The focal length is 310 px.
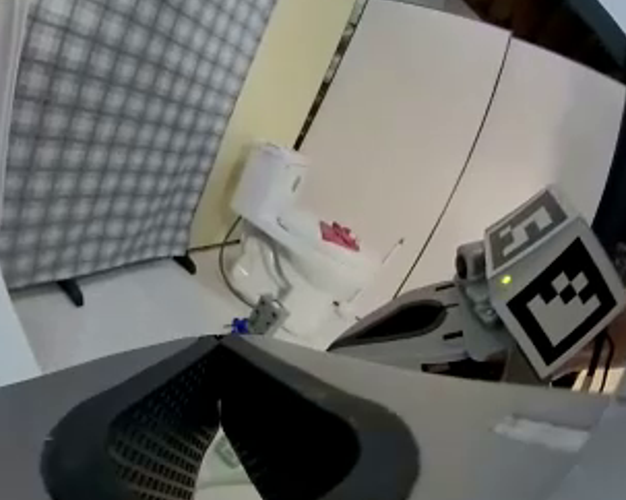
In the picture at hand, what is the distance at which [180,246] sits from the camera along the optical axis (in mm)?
1284

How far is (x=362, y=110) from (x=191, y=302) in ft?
4.66

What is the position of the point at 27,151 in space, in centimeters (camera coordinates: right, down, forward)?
(-59.9, -18.7, 45.8)

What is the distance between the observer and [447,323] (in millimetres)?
227

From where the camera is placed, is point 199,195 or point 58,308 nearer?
point 58,308

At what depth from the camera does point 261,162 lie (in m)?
1.20

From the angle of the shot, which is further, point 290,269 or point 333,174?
point 333,174

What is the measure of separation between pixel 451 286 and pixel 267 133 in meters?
1.31

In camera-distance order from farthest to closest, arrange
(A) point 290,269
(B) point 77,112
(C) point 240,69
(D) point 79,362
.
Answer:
(A) point 290,269, (C) point 240,69, (D) point 79,362, (B) point 77,112

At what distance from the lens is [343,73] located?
5.708ft

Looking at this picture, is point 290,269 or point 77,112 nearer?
point 77,112

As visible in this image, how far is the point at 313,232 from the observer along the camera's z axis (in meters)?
1.24

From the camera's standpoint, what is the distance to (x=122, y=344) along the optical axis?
0.80 metres

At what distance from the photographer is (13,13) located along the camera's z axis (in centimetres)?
17.1

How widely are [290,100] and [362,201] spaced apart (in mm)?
745

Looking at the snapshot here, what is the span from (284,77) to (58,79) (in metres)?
1.02

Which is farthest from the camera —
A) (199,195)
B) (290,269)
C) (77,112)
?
(290,269)

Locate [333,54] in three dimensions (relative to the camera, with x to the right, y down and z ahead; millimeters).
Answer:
(176, -1068, 1580)

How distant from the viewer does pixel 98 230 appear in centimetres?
79.5

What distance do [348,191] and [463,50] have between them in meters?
1.07

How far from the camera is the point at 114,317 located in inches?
33.71

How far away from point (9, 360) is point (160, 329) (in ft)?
2.49

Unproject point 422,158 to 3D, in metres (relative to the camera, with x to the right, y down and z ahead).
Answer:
(0.636, -0.491, 1.783)
